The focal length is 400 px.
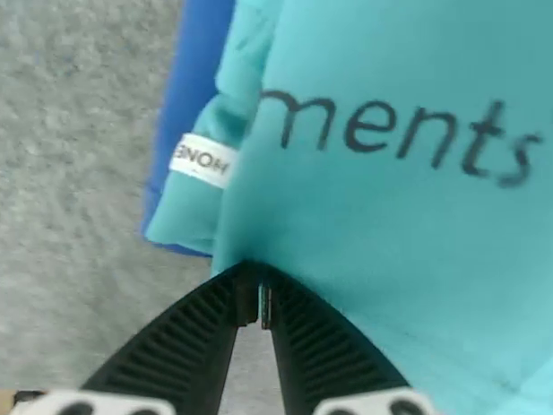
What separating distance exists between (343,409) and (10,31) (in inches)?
6.76

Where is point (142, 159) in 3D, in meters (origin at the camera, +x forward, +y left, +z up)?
(0.173, 0.057, 0.020)

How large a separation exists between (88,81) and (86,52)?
1.1 centimetres

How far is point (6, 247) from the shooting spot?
0.201m

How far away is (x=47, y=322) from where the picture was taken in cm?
21.8

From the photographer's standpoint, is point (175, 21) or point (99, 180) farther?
point (99, 180)

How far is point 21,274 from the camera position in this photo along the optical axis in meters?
0.208

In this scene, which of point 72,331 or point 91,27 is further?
point 72,331

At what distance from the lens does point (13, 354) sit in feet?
0.766

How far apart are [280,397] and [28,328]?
0.465ft

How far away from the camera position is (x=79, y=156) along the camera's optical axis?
0.175 meters

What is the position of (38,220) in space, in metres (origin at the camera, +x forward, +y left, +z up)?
(0.193, 0.111, -0.006)

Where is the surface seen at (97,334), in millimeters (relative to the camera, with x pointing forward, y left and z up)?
(216, 94, -67)

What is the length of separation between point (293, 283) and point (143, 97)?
0.096 meters

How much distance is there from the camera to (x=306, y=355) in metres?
0.092

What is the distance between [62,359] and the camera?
227mm

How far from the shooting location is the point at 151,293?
20.5 centimetres

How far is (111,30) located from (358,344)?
13.7 centimetres

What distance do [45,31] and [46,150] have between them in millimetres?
48

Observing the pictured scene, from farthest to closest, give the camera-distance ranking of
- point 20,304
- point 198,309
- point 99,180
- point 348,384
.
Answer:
point 20,304 > point 99,180 > point 198,309 > point 348,384

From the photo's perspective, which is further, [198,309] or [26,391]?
[26,391]

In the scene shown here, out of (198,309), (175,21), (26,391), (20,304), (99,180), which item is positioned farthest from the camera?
(26,391)

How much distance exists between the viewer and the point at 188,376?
0.284 feet
